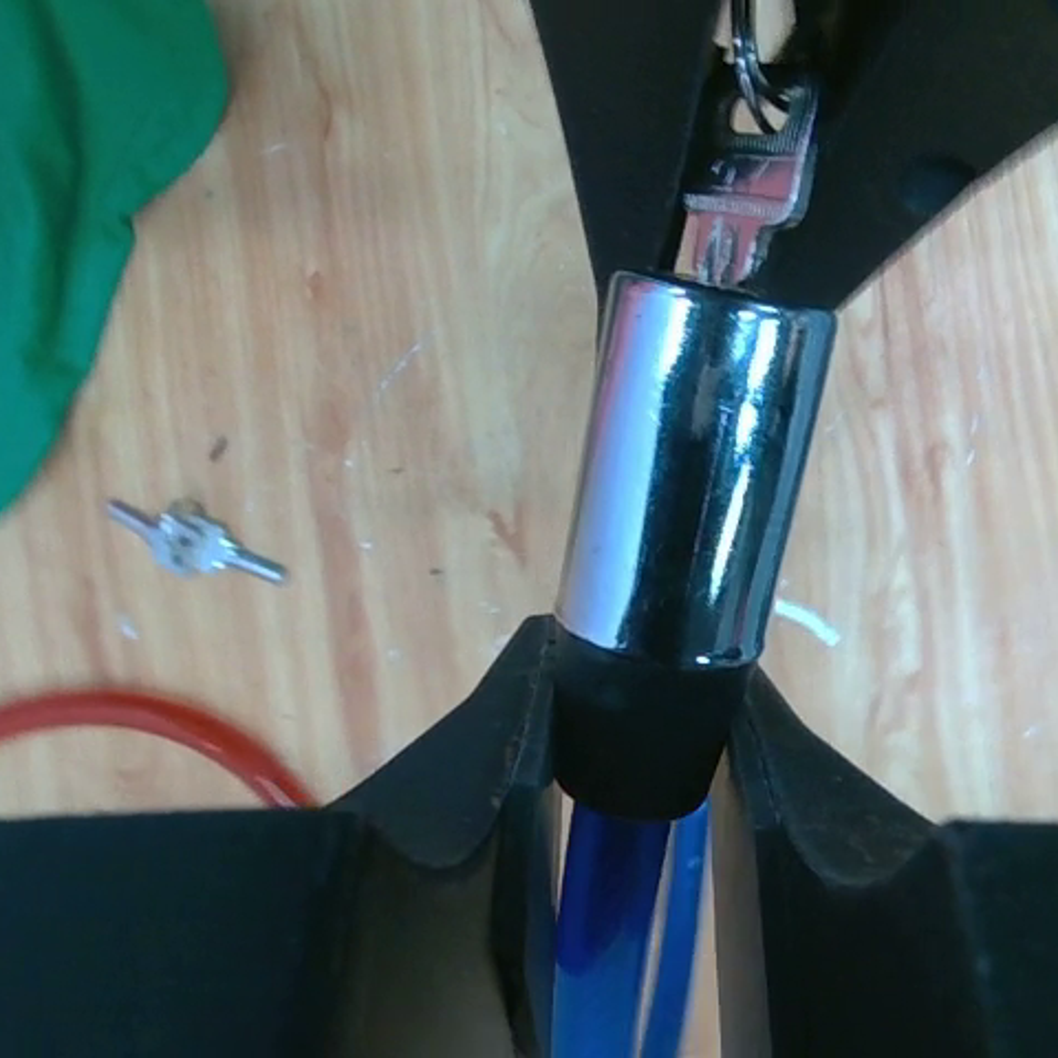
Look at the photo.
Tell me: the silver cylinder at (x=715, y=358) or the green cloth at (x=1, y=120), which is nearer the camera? the silver cylinder
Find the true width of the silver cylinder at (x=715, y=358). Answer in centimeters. 2.3 cm
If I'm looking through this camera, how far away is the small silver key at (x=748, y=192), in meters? 0.103 m
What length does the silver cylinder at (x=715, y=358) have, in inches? 1.5 in
